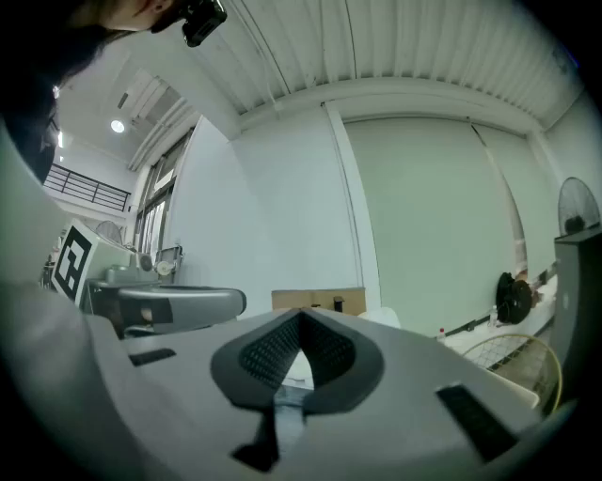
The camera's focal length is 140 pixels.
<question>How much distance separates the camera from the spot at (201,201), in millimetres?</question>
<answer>1364 mm.</answer>
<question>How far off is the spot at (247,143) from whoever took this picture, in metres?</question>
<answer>1.317 m.</answer>
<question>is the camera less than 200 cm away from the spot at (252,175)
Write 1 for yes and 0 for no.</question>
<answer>1</answer>
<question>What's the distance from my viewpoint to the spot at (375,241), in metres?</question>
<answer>0.938 m.</answer>
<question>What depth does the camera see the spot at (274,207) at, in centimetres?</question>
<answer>105.9 cm.</answer>
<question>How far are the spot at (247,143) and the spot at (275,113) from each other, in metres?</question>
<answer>0.433 m.</answer>
